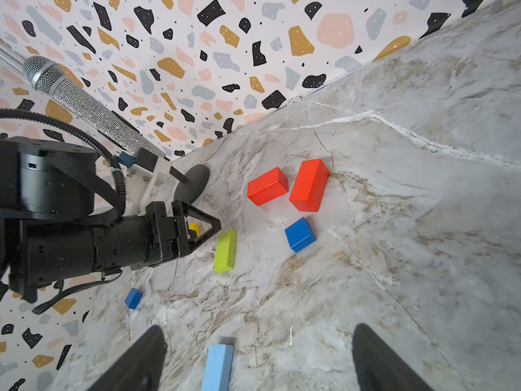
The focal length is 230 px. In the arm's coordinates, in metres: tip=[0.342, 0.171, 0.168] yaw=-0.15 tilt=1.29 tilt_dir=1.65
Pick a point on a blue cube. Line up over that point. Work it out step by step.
Blue cube: pixel (299, 233)
Spot straight below the gripper: (372, 382)
Offset right in the picture ≈ -0.036 m
Offset up in the picture ≈ 0.142 m
Picture right, in the arm's axes = (cos(yaw), sin(yaw)) = (cos(-0.15), sin(-0.15)) = (0.989, -0.149)
Picture up, in the arm's axes = (-sin(yaw), cos(yaw)) = (0.149, 0.989)
Move = offset right · picture right + offset up · picture up = -0.036 · (0.989, -0.149) + 0.142 · (0.149, 0.989) = (-0.014, 0.146) m
New position = tip + move = (0.342, 0.171) + (-0.014, 0.146) = (0.328, 0.317) m
Distance to move = √((-0.014)² + 0.146²) = 0.147 m
Already lined up (within 0.02 m)? 0.147 ≥ 0.02, so no
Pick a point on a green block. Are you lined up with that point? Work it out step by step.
Green block: pixel (226, 250)
Spot straight below the gripper: (372, 382)
Offset right in the picture ≈ -0.161 m
Offset up in the picture ≈ 0.168 m
Picture right, in the arm's axes = (cos(yaw), sin(yaw)) = (cos(-0.15), sin(-0.15)) = (0.989, -0.149)
Picture up, in the arm's axes = (-sin(yaw), cos(yaw)) = (0.149, 0.989)
Move = offset right · picture right + offset up · picture up = -0.161 · (0.989, -0.149) + 0.168 · (0.149, 0.989) = (-0.134, 0.190) m
New position = tip + move = (0.342, 0.171) + (-0.134, 0.190) = (0.208, 0.361) m
Distance to move = √((-0.134)² + 0.190²) = 0.232 m
Lined up (within 0.02 m)? 0.232 ≥ 0.02, so no
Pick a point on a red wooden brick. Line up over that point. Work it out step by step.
Red wooden brick: pixel (306, 197)
Spot straight below the gripper: (372, 382)
Offset right in the picture ≈ -0.012 m
Offset up in the picture ≈ 0.174 m
Picture right, in the arm's axes = (cos(yaw), sin(yaw)) = (cos(-0.15), sin(-0.15)) = (0.989, -0.149)
Picture up, in the arm's axes = (-sin(yaw), cos(yaw)) = (0.149, 0.989)
Move = offset right · picture right + offset up · picture up = -0.012 · (0.989, -0.149) + 0.174 · (0.149, 0.989) = (0.014, 0.174) m
New position = tip + move = (0.342, 0.171) + (0.014, 0.174) = (0.356, 0.345) m
Distance to move = √(0.014² + 0.174²) = 0.175 m
Already lined up (within 0.02 m)? 0.175 ≥ 0.02, so no
